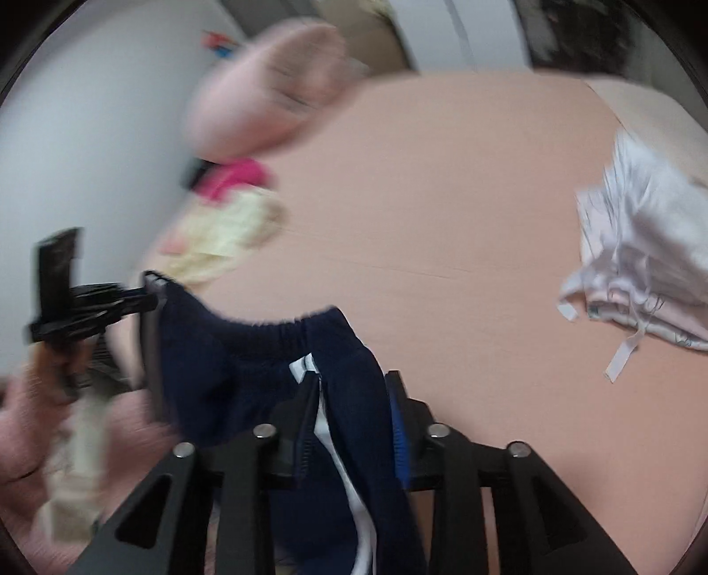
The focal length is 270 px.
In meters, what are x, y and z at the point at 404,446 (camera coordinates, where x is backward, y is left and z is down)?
(-0.076, -0.016, 0.045)

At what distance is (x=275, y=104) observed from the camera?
728 mm

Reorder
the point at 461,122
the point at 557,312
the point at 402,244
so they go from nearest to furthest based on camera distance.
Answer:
the point at 557,312
the point at 402,244
the point at 461,122

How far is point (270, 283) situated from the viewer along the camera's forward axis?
0.44 meters

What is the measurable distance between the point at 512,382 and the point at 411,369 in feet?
0.36

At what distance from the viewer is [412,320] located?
12.09 inches

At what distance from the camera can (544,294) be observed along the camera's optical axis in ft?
0.82

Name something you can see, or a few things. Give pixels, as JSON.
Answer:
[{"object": "white crumpled garment", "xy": [641, 256]}, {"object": "shorts", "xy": [247, 354]}]

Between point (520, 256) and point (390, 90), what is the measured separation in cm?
80.3

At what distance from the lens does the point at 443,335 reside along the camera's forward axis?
28.2 centimetres

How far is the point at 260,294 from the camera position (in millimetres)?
441

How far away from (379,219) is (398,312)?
0.557 feet

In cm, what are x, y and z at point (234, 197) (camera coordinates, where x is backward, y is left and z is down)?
(-55.0, 27.4, -24.4)

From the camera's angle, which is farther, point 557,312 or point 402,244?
point 402,244

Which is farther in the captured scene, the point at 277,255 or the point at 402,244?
the point at 277,255

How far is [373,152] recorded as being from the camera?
1.717 feet

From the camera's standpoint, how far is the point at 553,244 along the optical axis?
10.48 inches

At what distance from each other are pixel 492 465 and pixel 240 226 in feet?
1.93
